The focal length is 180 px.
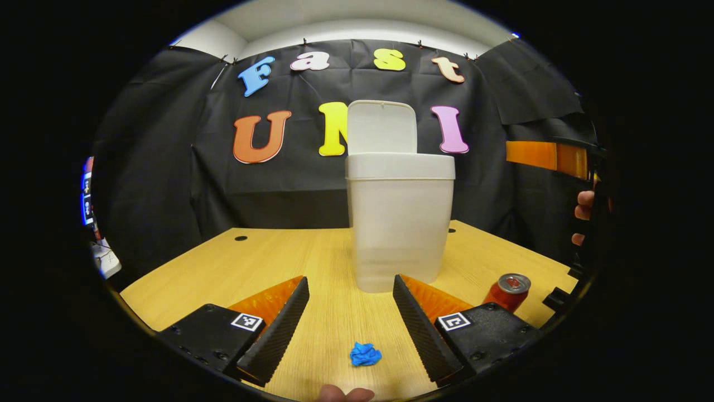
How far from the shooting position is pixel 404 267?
0.29 metres

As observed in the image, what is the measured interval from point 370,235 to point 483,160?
774mm

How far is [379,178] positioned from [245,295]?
34.8cm

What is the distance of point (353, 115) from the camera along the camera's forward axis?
0.41 meters

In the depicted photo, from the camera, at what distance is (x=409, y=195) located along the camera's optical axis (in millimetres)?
260

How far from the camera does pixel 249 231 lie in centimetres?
65.4

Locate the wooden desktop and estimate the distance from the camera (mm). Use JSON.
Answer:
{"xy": [268, 262], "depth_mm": 407}

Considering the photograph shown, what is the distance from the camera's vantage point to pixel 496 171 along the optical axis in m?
0.65

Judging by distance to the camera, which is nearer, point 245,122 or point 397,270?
point 397,270

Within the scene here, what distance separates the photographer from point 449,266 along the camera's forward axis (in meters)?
0.35

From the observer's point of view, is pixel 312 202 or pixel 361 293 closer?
pixel 361 293

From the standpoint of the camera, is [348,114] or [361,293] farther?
[348,114]

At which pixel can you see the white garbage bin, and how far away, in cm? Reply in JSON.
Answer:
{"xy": [399, 223], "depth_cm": 27.0}

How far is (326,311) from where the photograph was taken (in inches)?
9.54

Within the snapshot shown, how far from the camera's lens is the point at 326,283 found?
332 mm

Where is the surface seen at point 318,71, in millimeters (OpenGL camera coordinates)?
(-185, 758, -645)

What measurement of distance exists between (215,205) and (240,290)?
65.7cm

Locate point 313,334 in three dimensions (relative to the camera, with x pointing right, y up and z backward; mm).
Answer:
(-60, -213, -186)

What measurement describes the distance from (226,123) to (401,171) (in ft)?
3.02

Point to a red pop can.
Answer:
(507, 291)
